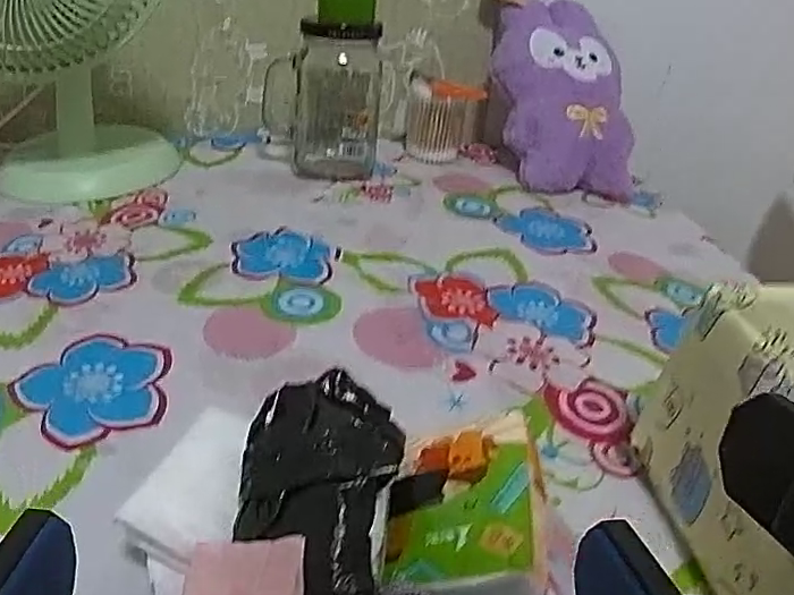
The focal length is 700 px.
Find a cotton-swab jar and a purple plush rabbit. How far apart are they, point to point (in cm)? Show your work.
Cotton-swab jar: at (440, 119), depth ≈ 65.5 cm
Purple plush rabbit: at (564, 95), depth ≈ 60.8 cm
Offset in the image plane ≈ 11.4 cm
Depth offset = 65.5 − 60.8 = 4.7 cm
Straight-line distance = √(offset in the image plane² + depth offset²) = √(11.4² + 4.7²) = 12.3 cm
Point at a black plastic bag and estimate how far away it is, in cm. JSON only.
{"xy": [315, 476], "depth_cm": 21.7}
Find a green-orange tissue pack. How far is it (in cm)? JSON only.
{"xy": [469, 516], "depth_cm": 22.8}
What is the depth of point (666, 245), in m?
0.545
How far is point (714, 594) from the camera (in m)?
0.241
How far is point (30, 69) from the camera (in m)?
0.477
